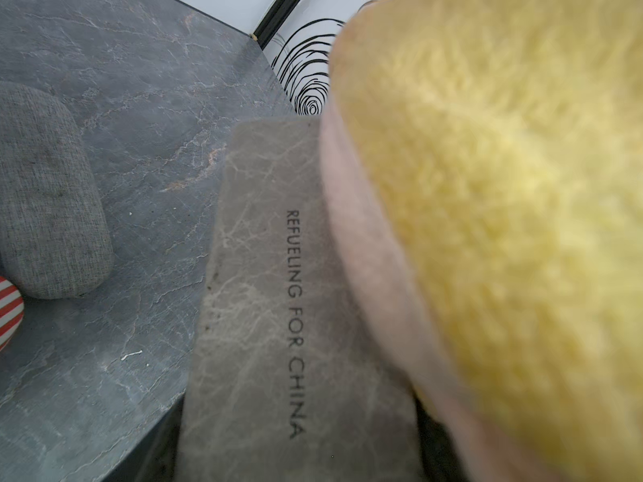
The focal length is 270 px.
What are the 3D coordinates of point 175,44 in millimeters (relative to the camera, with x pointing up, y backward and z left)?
(289, -407, 229)

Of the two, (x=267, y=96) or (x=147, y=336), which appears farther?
(x=267, y=96)

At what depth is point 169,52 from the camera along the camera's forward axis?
388mm

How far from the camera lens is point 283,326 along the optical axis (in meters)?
0.084

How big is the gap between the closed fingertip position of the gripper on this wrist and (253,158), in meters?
0.089

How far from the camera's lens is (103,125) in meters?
0.263

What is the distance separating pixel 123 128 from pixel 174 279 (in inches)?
6.64

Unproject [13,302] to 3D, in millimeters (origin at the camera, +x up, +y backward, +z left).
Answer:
(-34, -146, 185)

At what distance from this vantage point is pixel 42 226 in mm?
167

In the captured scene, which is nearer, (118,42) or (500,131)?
(500,131)

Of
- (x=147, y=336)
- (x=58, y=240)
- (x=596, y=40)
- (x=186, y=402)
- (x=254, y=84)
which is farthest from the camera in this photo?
(x=254, y=84)

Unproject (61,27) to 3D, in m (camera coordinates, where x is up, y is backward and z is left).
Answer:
(0.216, -0.269, 0.280)

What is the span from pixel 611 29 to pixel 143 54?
0.459 meters

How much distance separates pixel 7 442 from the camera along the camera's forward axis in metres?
0.140

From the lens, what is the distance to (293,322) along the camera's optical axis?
8.5 centimetres

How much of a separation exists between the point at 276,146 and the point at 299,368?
0.083 metres

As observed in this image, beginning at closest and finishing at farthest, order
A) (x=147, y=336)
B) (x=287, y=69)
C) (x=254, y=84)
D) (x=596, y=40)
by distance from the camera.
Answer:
(x=596, y=40) < (x=147, y=336) < (x=254, y=84) < (x=287, y=69)

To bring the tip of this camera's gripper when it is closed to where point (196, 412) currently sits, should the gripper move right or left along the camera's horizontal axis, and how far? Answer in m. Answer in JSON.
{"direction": "left", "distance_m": 0.028}

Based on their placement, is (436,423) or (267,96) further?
(267,96)

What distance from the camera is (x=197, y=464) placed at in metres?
0.068

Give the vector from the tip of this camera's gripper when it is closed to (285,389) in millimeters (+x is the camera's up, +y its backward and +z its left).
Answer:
(11, 17, 3)

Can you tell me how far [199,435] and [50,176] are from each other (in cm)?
21.6

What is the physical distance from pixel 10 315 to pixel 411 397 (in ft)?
0.717

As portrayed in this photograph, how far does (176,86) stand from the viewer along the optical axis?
1.217 ft

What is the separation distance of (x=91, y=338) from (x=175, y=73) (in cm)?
35.5

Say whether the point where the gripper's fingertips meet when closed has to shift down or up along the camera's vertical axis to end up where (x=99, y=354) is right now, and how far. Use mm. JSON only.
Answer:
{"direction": "down", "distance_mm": 29}

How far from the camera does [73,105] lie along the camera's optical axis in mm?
247
